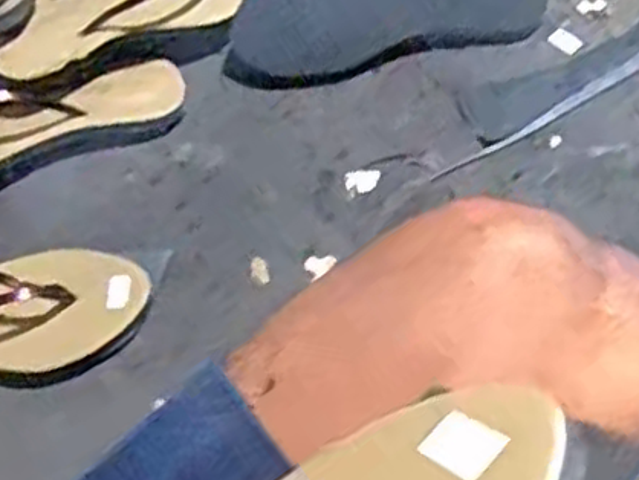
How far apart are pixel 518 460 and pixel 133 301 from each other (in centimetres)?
50.3

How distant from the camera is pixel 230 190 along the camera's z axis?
74.3 cm

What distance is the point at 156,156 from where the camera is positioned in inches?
29.69

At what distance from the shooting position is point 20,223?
0.725 meters

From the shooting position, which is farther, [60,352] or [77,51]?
[77,51]

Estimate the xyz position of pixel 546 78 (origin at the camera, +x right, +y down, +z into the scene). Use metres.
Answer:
(0.178, -0.126, 0.743)

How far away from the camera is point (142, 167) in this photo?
0.750 metres

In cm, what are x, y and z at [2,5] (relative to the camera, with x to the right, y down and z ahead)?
(-22.5, -16.6, 70.0)

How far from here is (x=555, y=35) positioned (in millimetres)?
762

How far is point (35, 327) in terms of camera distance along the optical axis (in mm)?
675

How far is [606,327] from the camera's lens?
12.38 inches

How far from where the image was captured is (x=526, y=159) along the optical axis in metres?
0.715

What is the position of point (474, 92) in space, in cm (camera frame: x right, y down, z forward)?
(12.2, -11.5, 74.6)

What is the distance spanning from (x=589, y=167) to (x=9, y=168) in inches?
17.18

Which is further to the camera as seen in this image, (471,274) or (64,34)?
(64,34)

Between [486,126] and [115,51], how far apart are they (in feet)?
0.956

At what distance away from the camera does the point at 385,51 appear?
0.774 meters

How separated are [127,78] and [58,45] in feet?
0.181

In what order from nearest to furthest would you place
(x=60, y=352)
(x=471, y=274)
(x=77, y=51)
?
(x=471, y=274)
(x=60, y=352)
(x=77, y=51)

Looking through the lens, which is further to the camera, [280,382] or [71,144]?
[71,144]

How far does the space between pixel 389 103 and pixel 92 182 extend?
0.238 metres

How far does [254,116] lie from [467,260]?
0.481 metres

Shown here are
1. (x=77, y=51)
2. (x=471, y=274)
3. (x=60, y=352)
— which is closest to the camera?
(x=471, y=274)
